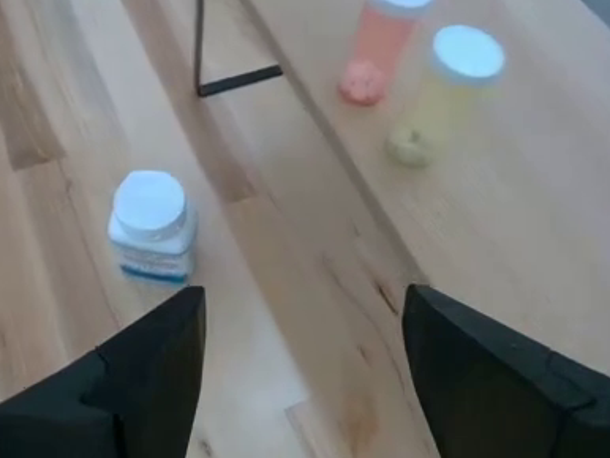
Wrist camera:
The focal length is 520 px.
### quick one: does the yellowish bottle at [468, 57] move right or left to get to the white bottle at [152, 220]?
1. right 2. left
2.

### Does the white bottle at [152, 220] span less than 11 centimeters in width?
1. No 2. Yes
2.

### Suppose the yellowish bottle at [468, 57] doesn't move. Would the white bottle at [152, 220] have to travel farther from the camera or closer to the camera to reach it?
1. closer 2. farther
1.

